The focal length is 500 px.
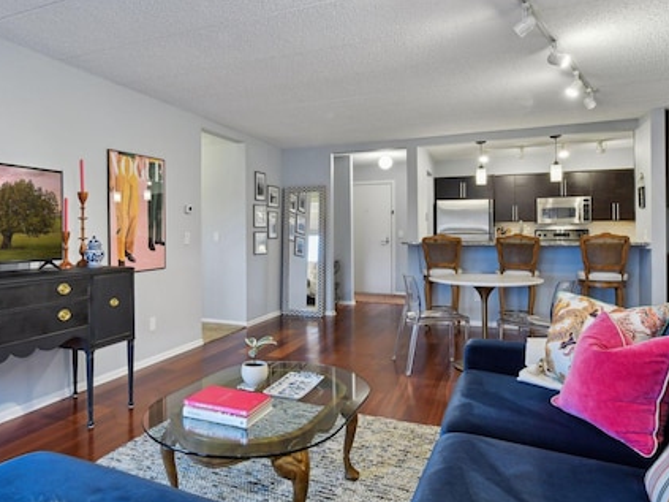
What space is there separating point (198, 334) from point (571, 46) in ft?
12.7

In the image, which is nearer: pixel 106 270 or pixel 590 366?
pixel 590 366

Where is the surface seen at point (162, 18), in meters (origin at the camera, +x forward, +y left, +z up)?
(2.64, 0.97, 1.30)

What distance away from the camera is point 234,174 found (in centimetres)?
590

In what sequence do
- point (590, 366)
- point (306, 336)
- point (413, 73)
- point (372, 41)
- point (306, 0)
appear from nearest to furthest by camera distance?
point (590, 366), point (306, 0), point (372, 41), point (413, 73), point (306, 336)

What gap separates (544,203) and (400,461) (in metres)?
6.44

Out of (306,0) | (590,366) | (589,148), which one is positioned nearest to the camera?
(590,366)

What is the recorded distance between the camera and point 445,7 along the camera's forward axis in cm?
274

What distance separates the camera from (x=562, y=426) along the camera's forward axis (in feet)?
6.24

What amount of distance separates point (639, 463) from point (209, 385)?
163 cm

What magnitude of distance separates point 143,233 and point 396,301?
16.3 ft

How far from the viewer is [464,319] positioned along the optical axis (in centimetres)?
423

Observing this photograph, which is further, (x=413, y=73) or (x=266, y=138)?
(x=266, y=138)

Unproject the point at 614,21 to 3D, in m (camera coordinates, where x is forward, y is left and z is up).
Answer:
(3.08, -1.59, 1.33)

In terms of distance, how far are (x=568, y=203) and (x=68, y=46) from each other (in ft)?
23.4

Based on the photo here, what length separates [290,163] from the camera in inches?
273

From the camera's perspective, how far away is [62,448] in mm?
2488

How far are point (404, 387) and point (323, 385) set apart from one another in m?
1.52

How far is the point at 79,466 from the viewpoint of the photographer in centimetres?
129

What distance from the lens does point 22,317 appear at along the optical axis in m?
2.37

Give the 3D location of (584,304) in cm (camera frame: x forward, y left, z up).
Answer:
(255, -116, -25)

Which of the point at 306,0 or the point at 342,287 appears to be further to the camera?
the point at 342,287

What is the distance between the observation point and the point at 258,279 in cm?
621
